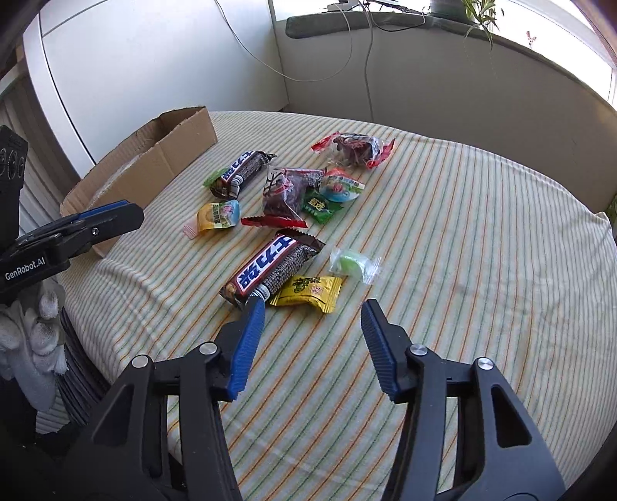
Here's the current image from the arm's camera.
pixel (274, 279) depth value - 15 centimeters
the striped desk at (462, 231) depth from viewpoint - 17 centimeters
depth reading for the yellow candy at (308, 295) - 15 centimeters
